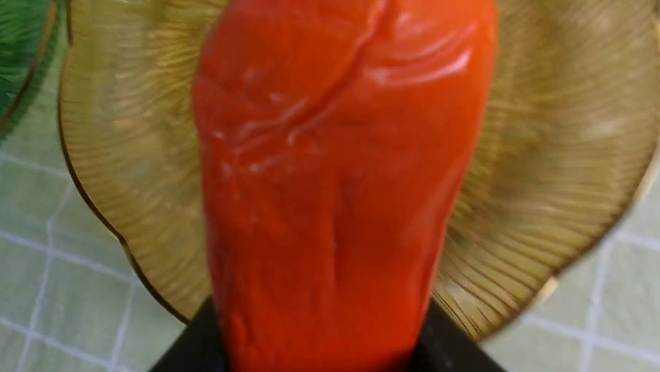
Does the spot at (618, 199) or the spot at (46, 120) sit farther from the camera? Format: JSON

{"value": "spot at (46, 120)"}

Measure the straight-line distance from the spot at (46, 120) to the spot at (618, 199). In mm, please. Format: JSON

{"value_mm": 263}

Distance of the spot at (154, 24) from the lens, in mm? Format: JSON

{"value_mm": 308}

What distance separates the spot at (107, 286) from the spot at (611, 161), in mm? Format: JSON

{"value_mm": 223}

